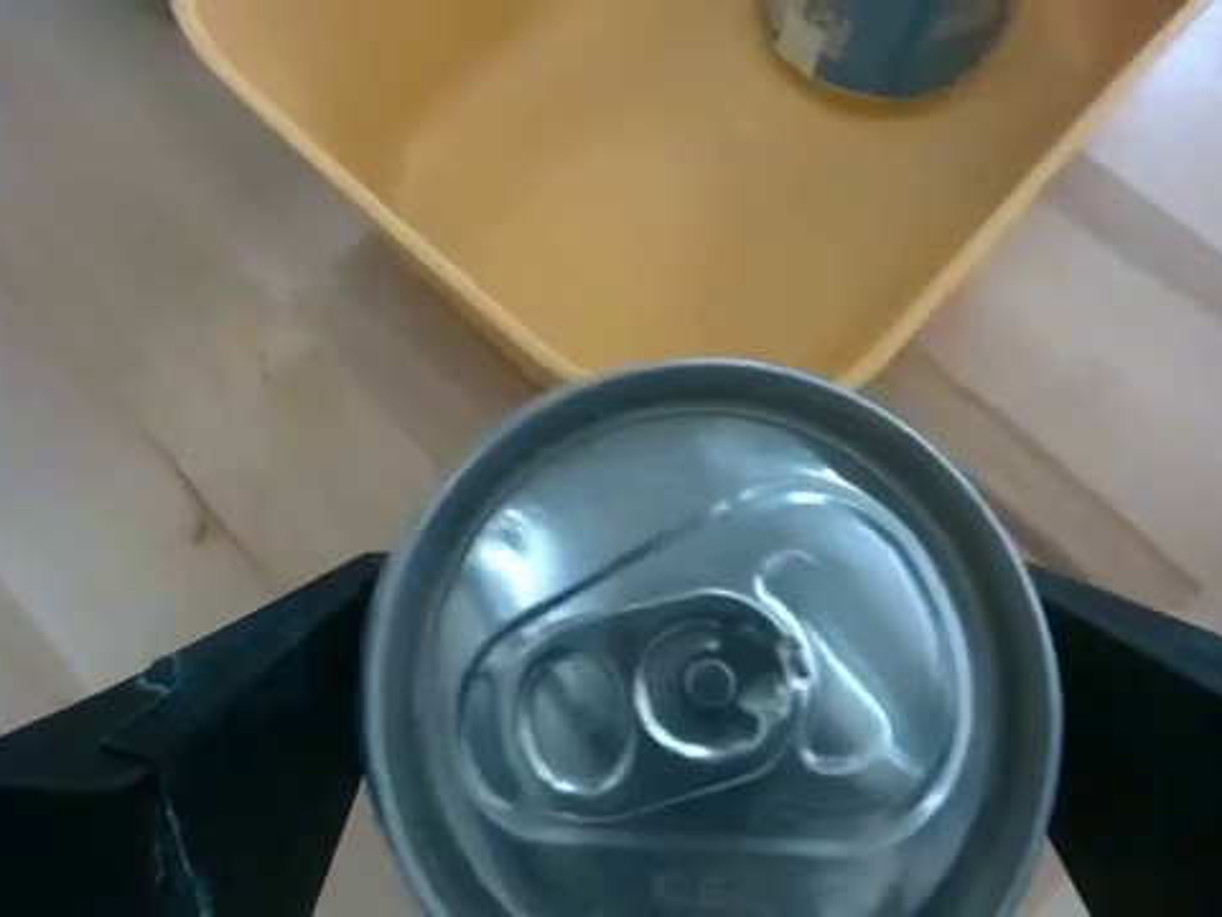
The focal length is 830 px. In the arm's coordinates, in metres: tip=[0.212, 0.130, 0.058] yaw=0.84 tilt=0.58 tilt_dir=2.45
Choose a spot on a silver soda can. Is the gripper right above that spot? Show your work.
Silver soda can: at (706, 676)
Going straight down, the gripper lands at: (706, 598)
Error right in the picture ≈ -0.003 m
Error up in the picture ≈ -0.009 m
Picture right, in the arm's axes = (cos(yaw), sin(yaw)) = (cos(0.84), sin(0.84)) = (0.667, 0.745)
Picture up, in the arm's axes = (-sin(yaw), cos(yaw)) = (-0.745, 0.667)
Move = error right * picture right + error up * picture up = -0.003 * (0.667, 0.745) + (-0.009) * (-0.745, 0.667) = (0.005, -0.008) m
Goal = tip + move = (0.212, 0.130) + (0.005, -0.008) = (0.217, 0.122) m
Length of the move = sqrt(0.005^2 + (-0.008)^2) = 0.009 m
Lined up (within 0.02 m)? 0.009 < 0.02, so yes
